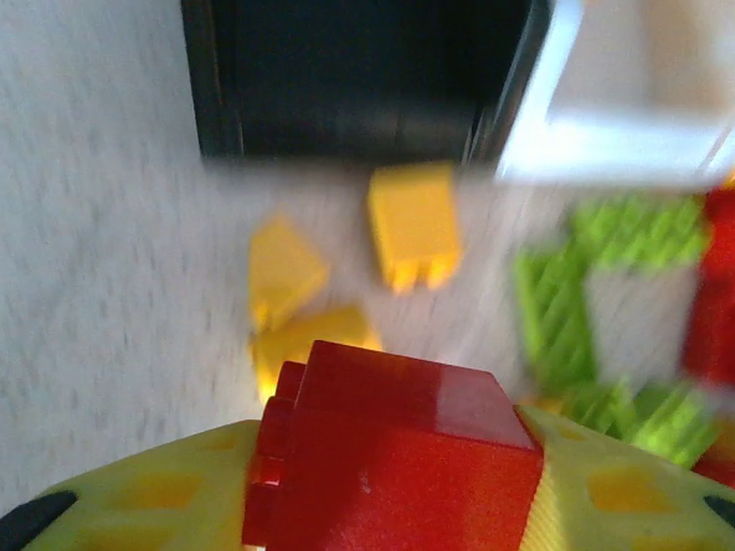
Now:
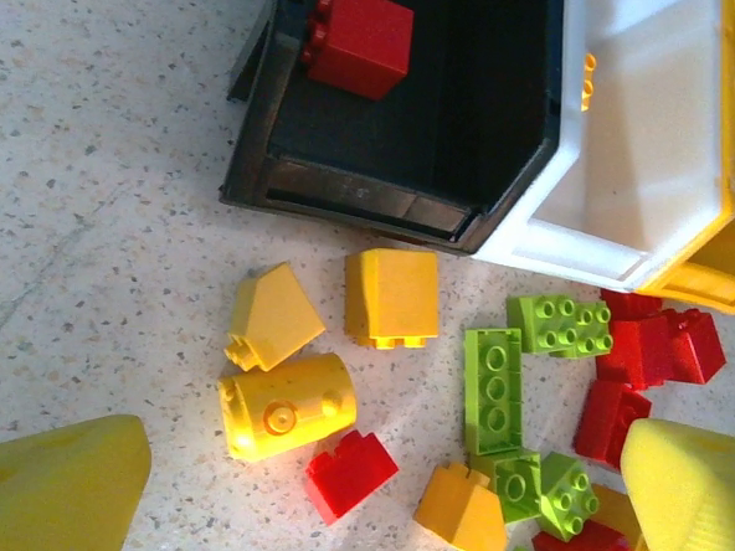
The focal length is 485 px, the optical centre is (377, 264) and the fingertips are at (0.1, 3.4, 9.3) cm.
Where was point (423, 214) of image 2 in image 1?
[421, 125]
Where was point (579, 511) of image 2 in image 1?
[687, 444]
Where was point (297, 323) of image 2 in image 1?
[298, 267]
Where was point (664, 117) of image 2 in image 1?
out of view
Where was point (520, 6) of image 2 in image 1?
out of view
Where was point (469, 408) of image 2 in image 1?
[530, 340]
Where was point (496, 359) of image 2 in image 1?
[553, 283]
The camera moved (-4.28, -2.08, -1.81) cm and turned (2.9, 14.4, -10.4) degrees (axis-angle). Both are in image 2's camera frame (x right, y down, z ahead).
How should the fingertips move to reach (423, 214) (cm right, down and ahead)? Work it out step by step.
Same point in image 1: (421, 125)
Lens distortion: small
With the camera's turn undone = (421, 125) rotated by (-2.9, -14.4, 10.4) degrees = (321, 150)
Shift in x = 321 - 423 = -102 px
Pixels from centre = 321 - 377 = -56 px
Depth = (focal length * move right - pixels from centre * move ahead) / shift = (485 * (-4.28) - (-56) * (-1.81)) / (-102) = (-2075.8 - 101.36) / (-102) = -2177.16 / (-102) = 21.3 cm
Right of the camera = (x - centre x) * depth / focal length = (423 - 377) * 21.3 / 485 = 2.0 cm
Down from the camera = (y - centre y) * depth / focal length = (214 - 264) * 21.3 / 485 = -2.2 cm
Offset = (right, down, depth) - fingertips = (2.0, -2.2, 21.3) - (0.1, 3.4, 9.3) = (1.9, -5.6, 12.0) cm
Between the fingers? no
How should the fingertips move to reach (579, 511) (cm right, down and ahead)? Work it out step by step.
Same point in image 1: (687, 444)
Lens distortion: small
With the camera's turn undone = (687, 444) rotated by (-2.9, -14.4, 10.4) degrees = (507, 490)
Shift in x = 507 - 579 = -72 px
Pixels from centre = 507 - 377 = 130 px
Depth = (focal length * move right - pixels from centre * move ahead) / shift = (485 * (-4.28) - 130 * (-1.81)) / (-72) = (-2075.8 - (-235.3)) / (-72) = -1840.5 / (-72) = 25.6 cm
Right of the camera ≈ 10.8 cm
Down from the camera ≈ 13.2 cm
Offset = (right, down, depth) - fingertips = (10.8, 13.2, 25.6) - (0.1, 3.4, 9.3) = (10.7, 9.8, 16.3) cm
Between the fingers? no
